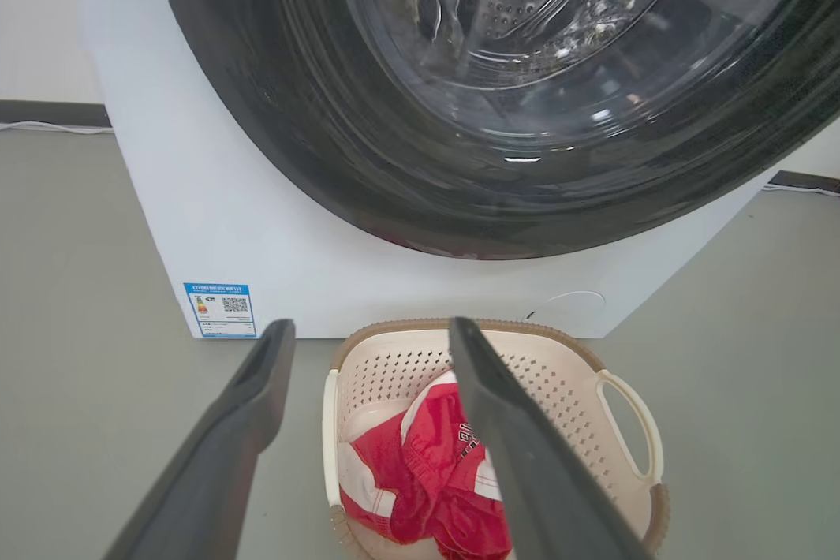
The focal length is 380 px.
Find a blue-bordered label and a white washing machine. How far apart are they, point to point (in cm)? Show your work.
Blue-bordered label: pixel (219, 300), depth ≈ 44.3 cm
White washing machine: pixel (420, 158), depth ≈ 30.6 cm
Offset in the image plane ≈ 24.9 cm
Depth offset = 44.3 - 30.6 = 13.7 cm
Distance = √(offset in the image plane² + depth offset²) = √(24.9² + 13.7²) = 28.4 cm
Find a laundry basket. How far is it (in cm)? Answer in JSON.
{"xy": [391, 357], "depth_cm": 43.7}
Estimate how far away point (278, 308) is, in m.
0.464
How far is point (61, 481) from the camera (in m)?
0.400
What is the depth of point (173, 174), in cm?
31.1
